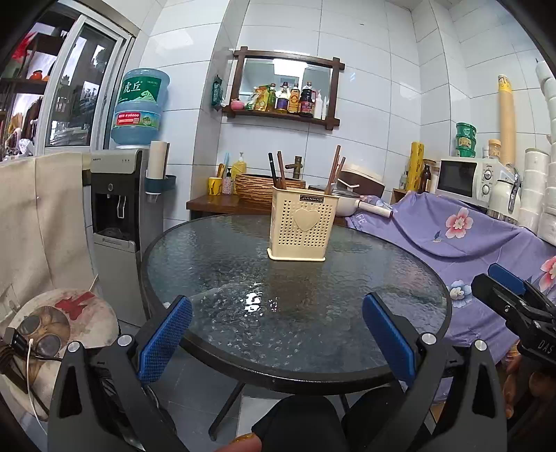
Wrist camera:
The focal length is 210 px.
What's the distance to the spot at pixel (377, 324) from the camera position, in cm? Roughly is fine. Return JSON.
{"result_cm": 9}
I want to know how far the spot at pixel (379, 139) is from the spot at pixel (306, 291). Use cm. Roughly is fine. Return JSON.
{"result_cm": 140}
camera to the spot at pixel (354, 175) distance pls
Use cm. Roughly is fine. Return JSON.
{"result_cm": 115}
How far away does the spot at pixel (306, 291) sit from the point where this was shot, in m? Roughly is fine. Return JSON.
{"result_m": 0.36}
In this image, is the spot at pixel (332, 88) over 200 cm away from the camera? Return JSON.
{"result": false}
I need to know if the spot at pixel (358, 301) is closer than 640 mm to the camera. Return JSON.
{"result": true}
